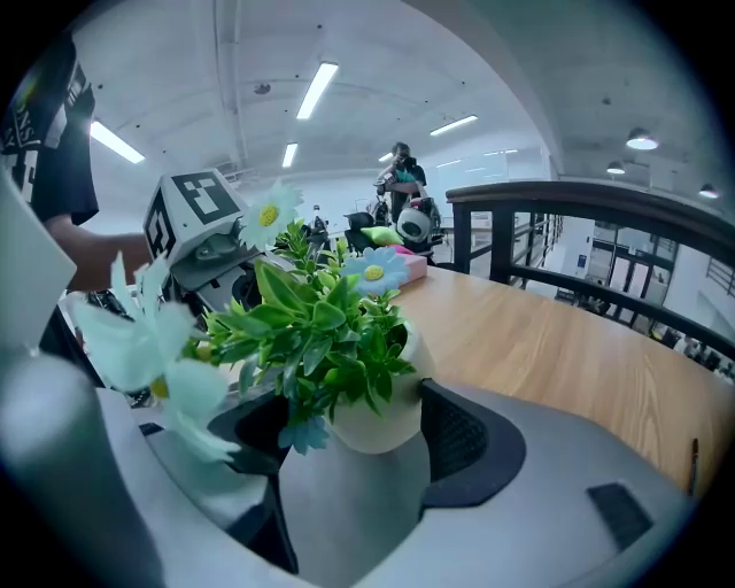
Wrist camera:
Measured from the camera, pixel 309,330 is 72 mm away.
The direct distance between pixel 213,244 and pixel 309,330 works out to 136 mm.
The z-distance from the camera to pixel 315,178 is 4799 mm.
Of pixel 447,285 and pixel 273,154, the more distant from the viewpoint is pixel 273,154.
